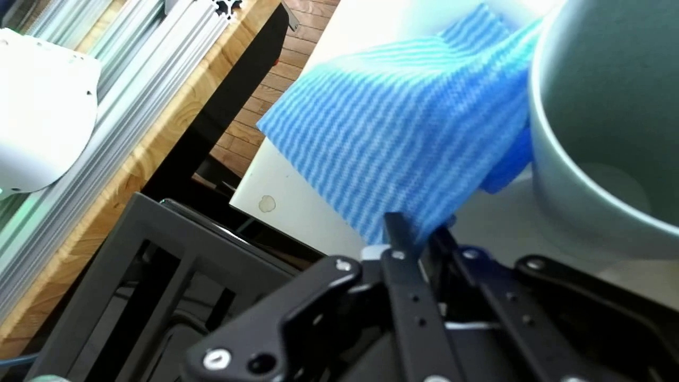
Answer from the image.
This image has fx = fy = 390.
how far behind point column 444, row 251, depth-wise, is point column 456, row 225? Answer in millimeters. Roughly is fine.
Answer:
94 millimetres
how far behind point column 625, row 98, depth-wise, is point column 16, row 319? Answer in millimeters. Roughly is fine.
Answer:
275 millimetres
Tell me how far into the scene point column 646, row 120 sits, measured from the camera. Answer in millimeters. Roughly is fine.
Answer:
151 millimetres
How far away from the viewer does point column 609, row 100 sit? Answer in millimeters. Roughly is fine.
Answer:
150 millimetres
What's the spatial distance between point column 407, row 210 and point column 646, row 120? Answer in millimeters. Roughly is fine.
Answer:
99 millimetres
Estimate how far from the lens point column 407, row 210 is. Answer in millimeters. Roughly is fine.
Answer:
168 millimetres
